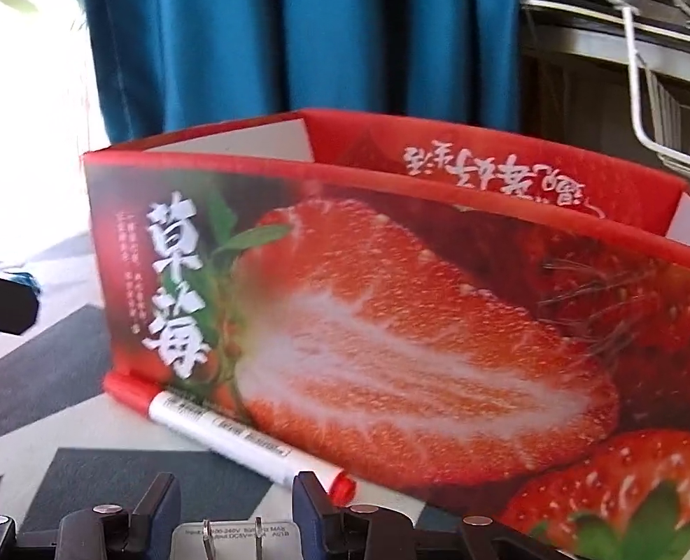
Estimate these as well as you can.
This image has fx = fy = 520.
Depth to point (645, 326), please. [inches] Approximately 6 inches
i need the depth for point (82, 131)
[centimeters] Approximately 82 centimeters
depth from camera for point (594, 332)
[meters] Approximately 0.15 meters
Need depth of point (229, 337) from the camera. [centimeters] Approximately 22 centimeters
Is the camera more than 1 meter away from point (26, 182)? No
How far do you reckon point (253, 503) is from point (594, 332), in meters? Approximately 0.15 meters
